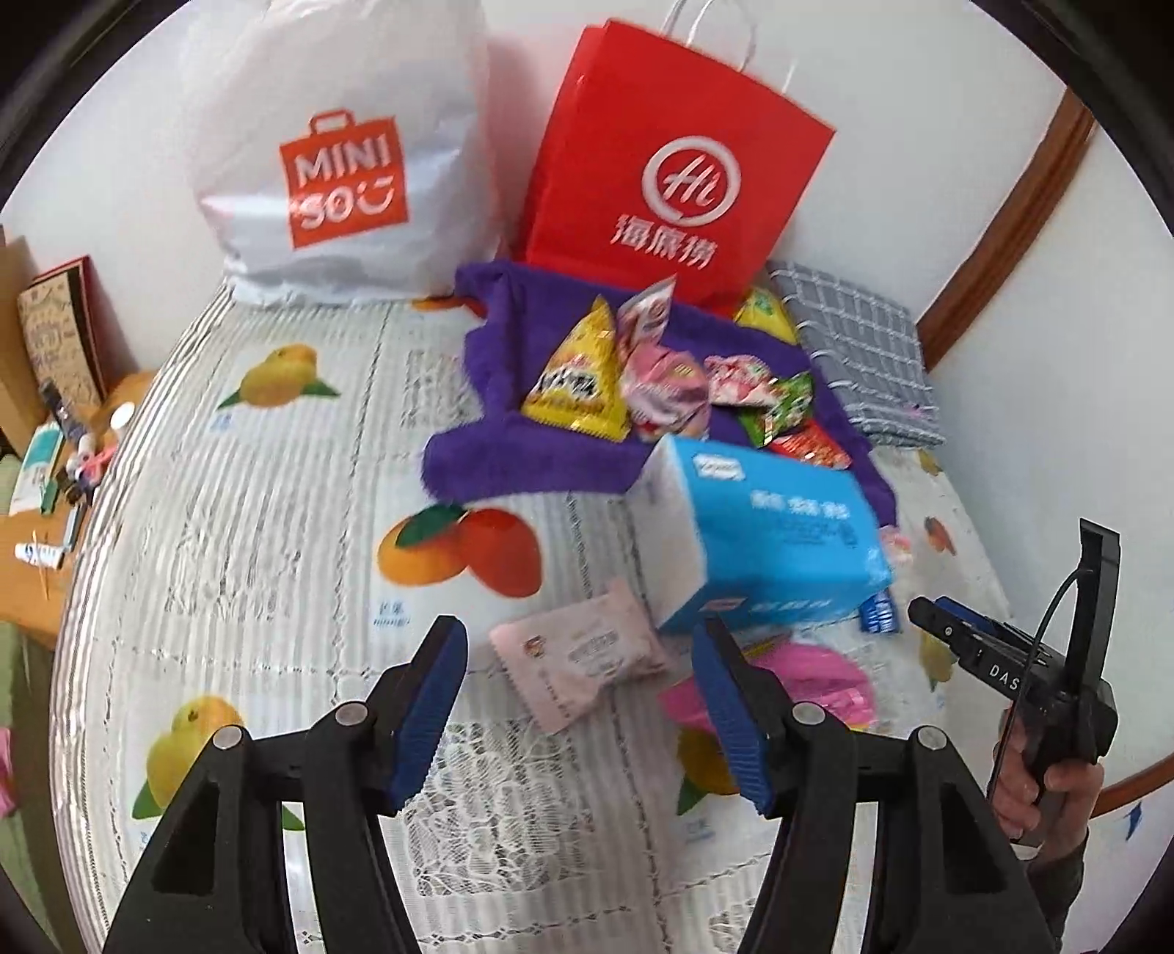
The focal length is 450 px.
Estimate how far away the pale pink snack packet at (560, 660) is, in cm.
20.4
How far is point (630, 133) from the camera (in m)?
0.26
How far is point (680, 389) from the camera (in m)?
0.24
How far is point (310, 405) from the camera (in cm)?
24.0
